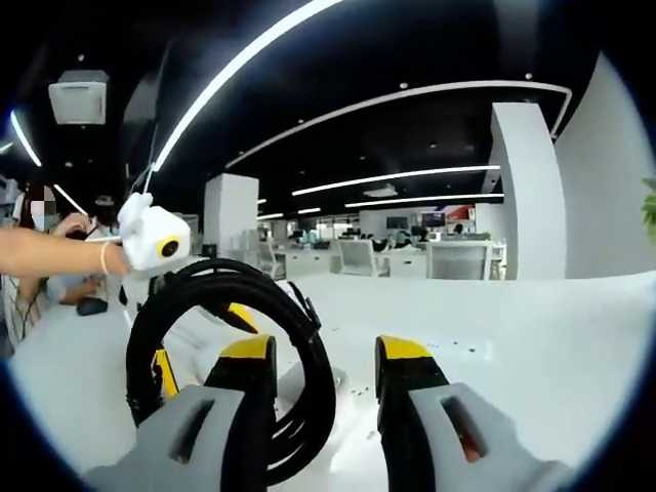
Which is at less depth: the point at <454, 153> or the black coil at <321, 380>?
The black coil at <321, 380>.
Need to know if the point at <241, 164> is further from the camera than the point at <166, 145>. Yes or no?
Yes.
Does the point at <325, 91> fall at a range of less than 15 ft from the camera? Yes or no?
Yes.
Need the closer of the point at <367, 160> and the point at <432, 194> to the camera.
The point at <367, 160>.
Please tell me the depth of the point at <229, 252> as seen from the camera.
About 14.5 ft.
